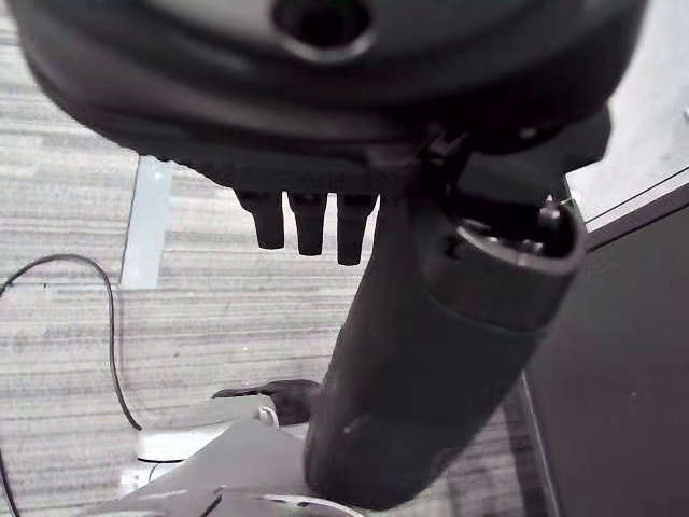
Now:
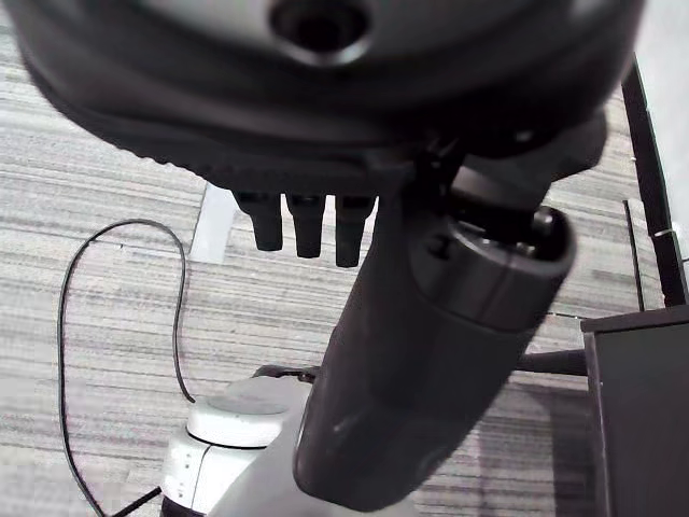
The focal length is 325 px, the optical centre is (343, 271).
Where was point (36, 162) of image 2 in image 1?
hidden
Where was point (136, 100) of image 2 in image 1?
on the gripper
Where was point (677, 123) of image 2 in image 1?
out of view
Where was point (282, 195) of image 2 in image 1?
on the gripper
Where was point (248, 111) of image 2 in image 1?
on the gripper
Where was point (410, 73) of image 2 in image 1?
on the gripper
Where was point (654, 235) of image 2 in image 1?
out of view
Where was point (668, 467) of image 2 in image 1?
out of view
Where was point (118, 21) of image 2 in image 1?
on the gripper
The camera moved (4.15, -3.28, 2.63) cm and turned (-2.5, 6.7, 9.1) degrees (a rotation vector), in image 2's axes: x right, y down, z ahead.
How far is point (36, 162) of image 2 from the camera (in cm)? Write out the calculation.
Match in image 1: hidden, so can't triangulate
Depth ≈ 87.0 cm
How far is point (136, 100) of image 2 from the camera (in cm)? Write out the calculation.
Match in image 1: it moves with the camera, so can't triangulate
Depth ≈ 4.8 cm
